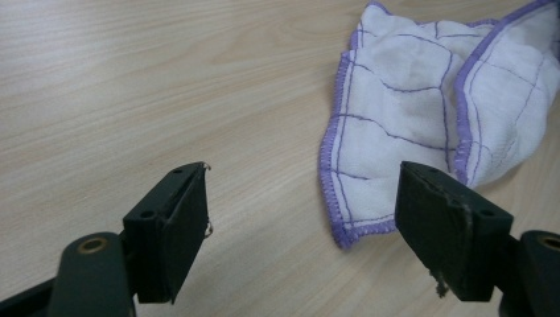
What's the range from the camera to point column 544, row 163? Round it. 9 inches from the camera.
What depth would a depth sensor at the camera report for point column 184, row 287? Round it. The depth is 4 inches.
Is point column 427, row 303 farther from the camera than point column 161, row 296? Yes
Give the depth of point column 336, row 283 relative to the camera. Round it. Close to 5 inches.
